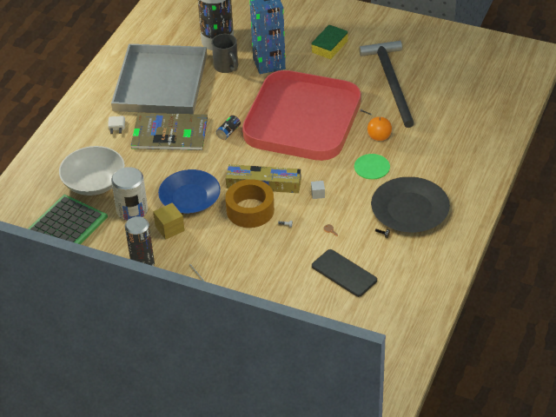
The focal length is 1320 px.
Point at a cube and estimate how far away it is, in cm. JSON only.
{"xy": [168, 221], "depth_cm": 300.4}
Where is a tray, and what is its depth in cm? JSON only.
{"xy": [302, 115], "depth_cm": 331.6}
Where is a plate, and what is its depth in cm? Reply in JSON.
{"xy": [189, 190], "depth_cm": 313.7}
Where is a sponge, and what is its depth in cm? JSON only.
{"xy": [329, 42], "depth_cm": 346.9}
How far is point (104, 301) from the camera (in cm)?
231.5
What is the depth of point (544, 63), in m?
3.431
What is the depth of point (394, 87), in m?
3.347
